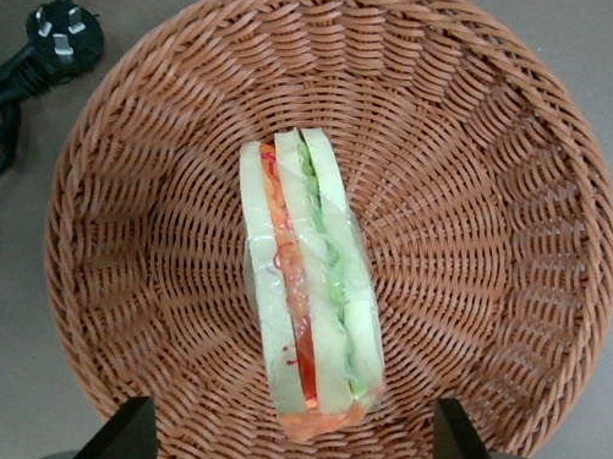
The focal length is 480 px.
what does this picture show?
it shows a sandwich in clear wrapping lying in a round woven basket, seen from above.
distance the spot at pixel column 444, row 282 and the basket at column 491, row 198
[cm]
approximately 5.5 centimeters
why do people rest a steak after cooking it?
resting helps the meat hold on to more of its juices when it's cut.
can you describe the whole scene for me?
a round brown woven basket sits on a grey surface with a wrapped sandwich lying inside it. a black power plug and part of its cord are in the top left corner. two dark gripper fingers poke in from the bottom edge.
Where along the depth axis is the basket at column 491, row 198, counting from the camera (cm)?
approximately 26.8 centimeters
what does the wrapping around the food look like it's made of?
it looks like thin, clear plastic.
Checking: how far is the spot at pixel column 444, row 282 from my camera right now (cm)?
approximately 27.2 centimeters
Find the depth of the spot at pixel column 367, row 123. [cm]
approximately 26.8 centimeters
